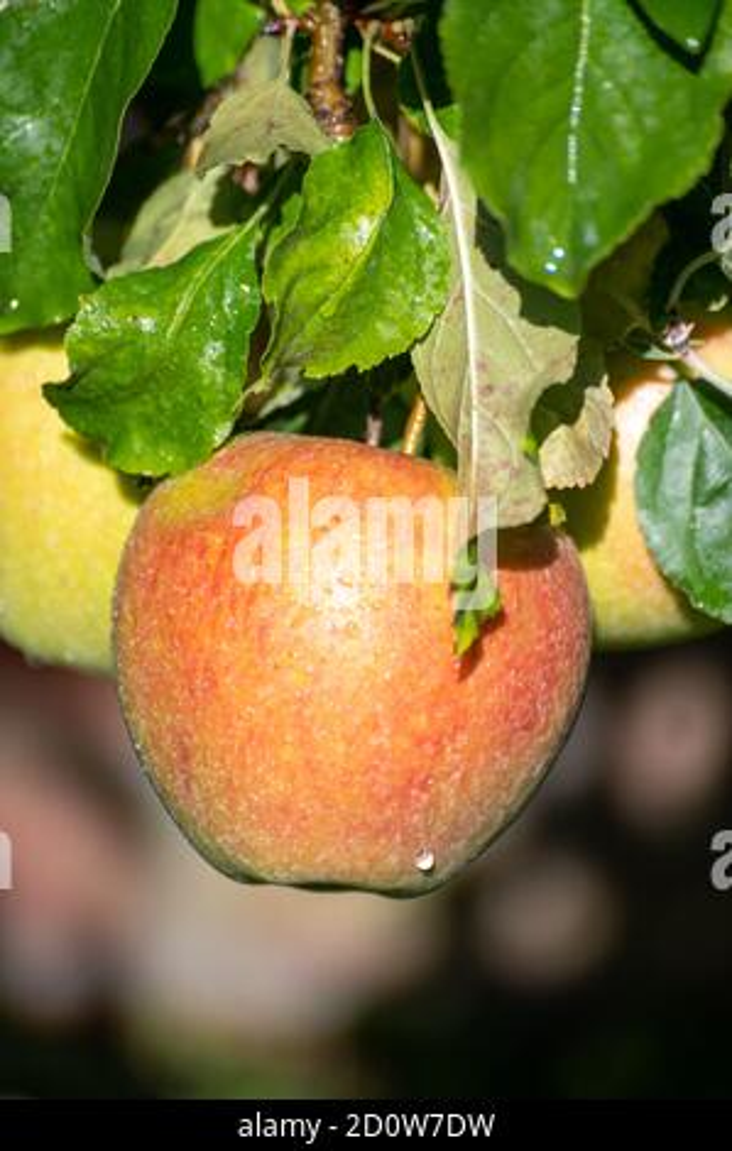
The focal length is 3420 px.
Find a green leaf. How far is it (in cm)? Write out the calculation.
Position in the image: (493, 358)
Edges: (434, 118), (512, 525)
Apparent size = sqrt((512 - 434)**2 + (525 - 118)**2) = 414 px
Actual size ~ 6.7 cm
Depth = focal length * actual size / apparent size = 3420 * 6.7 / 414 = 55.3 cm
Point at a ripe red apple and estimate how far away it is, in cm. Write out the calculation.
Position in the image: (336, 679)
Edges: (121, 586), (542, 772)
Apparent size = sqrt((542 - 121)**2 + (772 - 586)**2) = 460 px
Actual size ~ 7.8 cm
Depth = focal length * actual size / apparent size = 3420 * 7.8 / 460 = 58.0 cm
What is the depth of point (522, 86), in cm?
51.3
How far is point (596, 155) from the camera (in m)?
0.507
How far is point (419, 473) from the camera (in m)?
0.577
